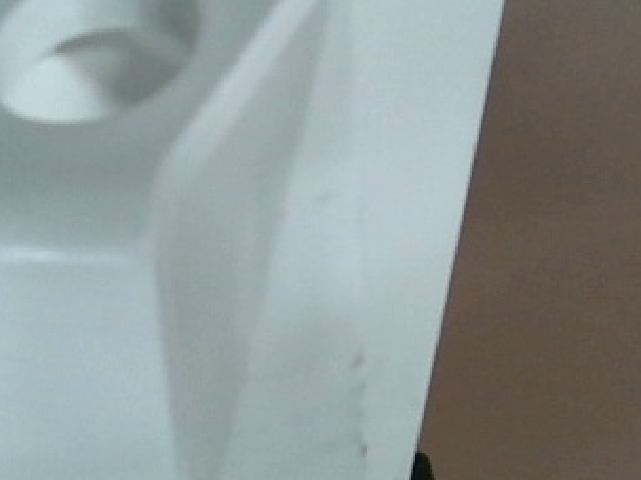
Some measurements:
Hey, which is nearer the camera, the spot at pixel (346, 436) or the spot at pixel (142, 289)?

The spot at pixel (142, 289).

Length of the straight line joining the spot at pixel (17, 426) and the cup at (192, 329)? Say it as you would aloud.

Two centimetres.

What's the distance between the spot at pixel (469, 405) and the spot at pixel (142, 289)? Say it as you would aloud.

Thirty-eight centimetres.

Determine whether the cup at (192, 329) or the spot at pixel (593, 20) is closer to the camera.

The cup at (192, 329).

